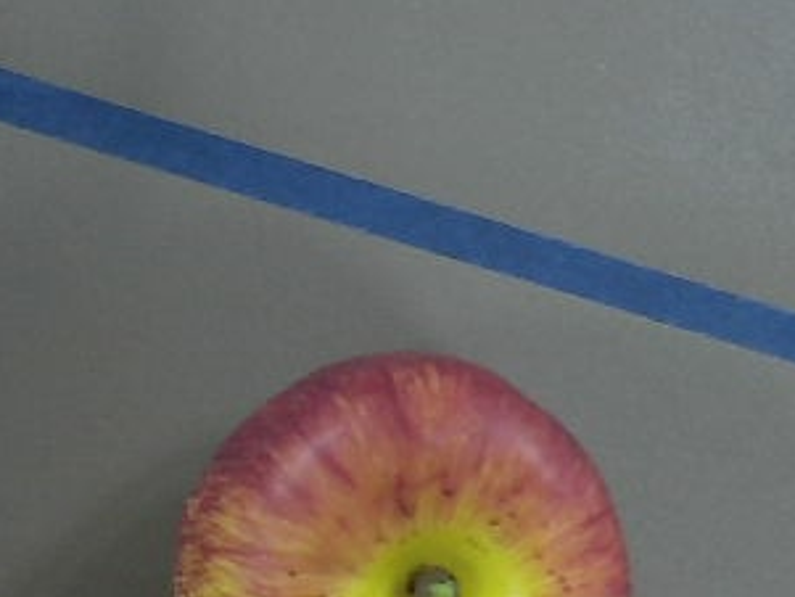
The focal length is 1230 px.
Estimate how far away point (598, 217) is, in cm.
24.2
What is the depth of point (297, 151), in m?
0.235
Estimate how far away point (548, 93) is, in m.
0.241
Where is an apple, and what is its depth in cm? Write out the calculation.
Location: (400, 571)
Edge pixels: (175, 577), (627, 577)
Size in the image = 627 - 175 = 452 px
True size ~ 6.9 cm
Distance from the camera = focal length * true size / size in the image = 1230 * 6.9 / 452 = 18.8 cm
